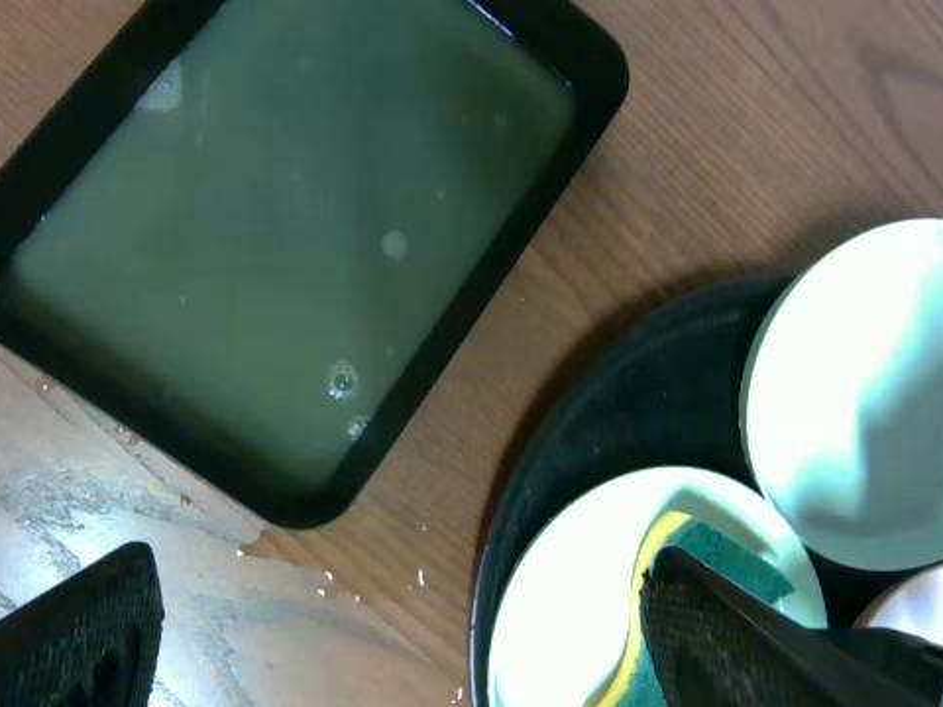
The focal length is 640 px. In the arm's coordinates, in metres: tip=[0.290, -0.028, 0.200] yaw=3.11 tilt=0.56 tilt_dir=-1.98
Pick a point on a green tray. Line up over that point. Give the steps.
Green tray: pixel (283, 236)
Where the gripper would land: (298, 453)
Error right in the picture ≈ -0.009 m
Error up in the picture ≈ 0.101 m
Picture right, in the arm's axes = (cos(yaw), sin(yaw)) = (cos(3.11), sin(3.11)) = (-1.000, 0.032)
Picture up, in the arm's axes = (-sin(yaw), cos(yaw)) = (-0.032, -1.000)
Move = error right × picture right + error up × picture up = -0.009 × (-1.000, 0.032) + 0.101 × (-0.032, -1.000) = (0.006, -0.101) m
New position = tip + move = (0.290, -0.028) + (0.006, -0.101) = (0.296, -0.129) m
Length of the move = √(0.006² + (-0.101)²) = 0.101 m
Lined up already (within 0.02 m)? 0.101 ≥ 0.02, so no
